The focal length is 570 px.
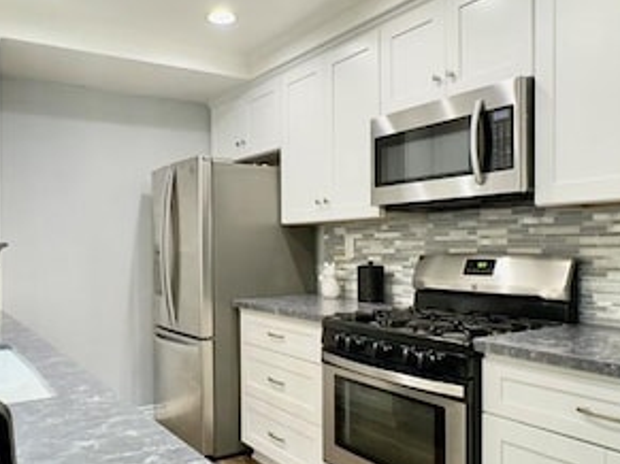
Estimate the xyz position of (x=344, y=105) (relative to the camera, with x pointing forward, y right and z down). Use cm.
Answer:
(302, 15, -65)

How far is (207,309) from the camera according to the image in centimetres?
329

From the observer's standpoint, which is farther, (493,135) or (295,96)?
(295,96)

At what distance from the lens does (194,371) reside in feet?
11.0

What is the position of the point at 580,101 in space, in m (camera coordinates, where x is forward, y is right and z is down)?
(2.03, 0.89, -0.43)

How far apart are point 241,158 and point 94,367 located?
1.71 meters

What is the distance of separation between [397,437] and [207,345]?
58.1 inches

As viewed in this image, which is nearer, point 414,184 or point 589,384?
point 589,384

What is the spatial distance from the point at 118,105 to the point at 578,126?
2.94m

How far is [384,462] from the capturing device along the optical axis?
2.21 meters

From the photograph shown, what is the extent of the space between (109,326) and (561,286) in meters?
2.78

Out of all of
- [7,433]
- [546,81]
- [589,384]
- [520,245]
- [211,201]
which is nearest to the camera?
[7,433]

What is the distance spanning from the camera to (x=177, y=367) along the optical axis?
3.52 m

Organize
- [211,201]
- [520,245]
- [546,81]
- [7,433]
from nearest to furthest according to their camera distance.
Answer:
[7,433] → [546,81] → [520,245] → [211,201]

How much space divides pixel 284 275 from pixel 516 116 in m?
1.83

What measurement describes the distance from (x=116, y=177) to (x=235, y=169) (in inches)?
39.2

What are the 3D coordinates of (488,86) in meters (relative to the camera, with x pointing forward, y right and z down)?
(2.29, 0.66, -0.55)

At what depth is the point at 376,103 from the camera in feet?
9.26

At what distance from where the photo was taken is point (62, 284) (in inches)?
142

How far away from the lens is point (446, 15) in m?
2.48

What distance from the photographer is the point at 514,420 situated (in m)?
1.82

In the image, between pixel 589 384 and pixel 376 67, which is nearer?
pixel 589 384

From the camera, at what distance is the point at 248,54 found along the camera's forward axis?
3656 mm
